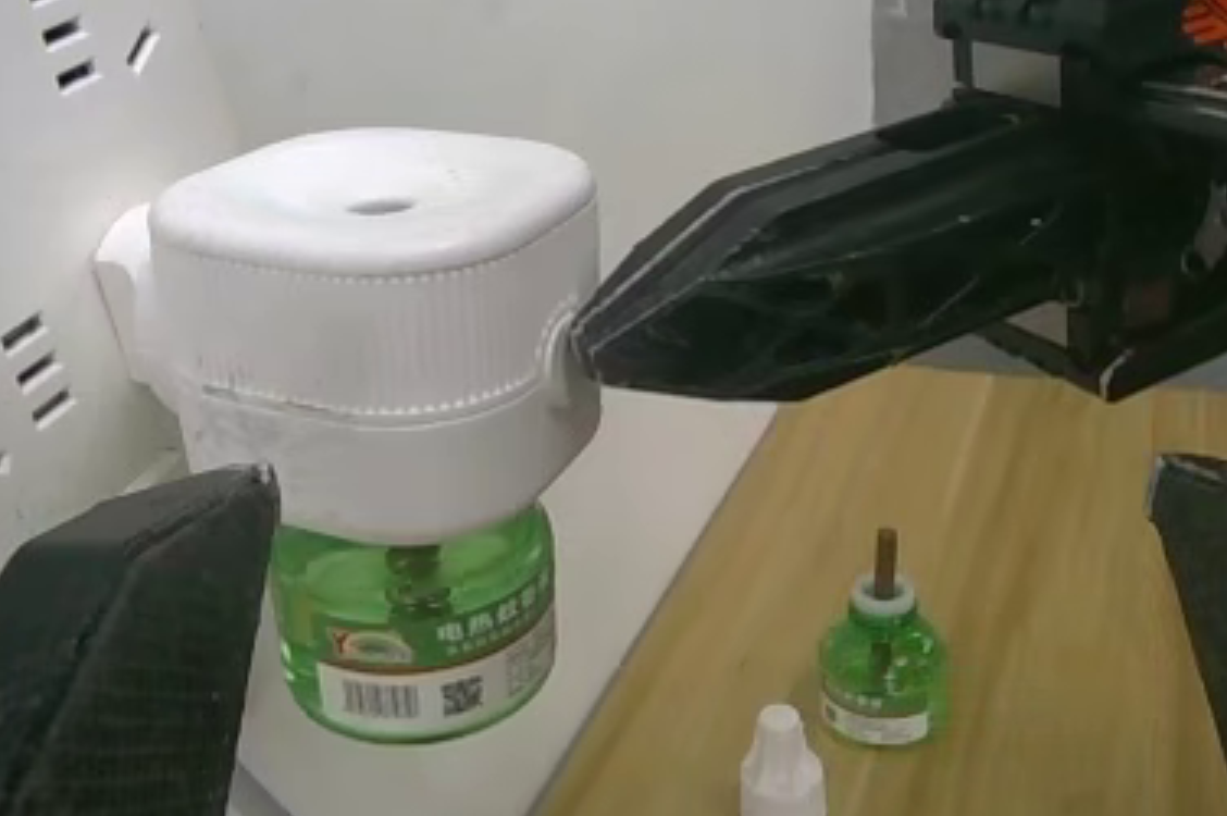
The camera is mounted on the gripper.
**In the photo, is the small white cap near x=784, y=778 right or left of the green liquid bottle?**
right

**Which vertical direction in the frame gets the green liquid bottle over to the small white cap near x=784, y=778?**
down

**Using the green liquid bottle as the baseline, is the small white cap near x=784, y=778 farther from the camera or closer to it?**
farther

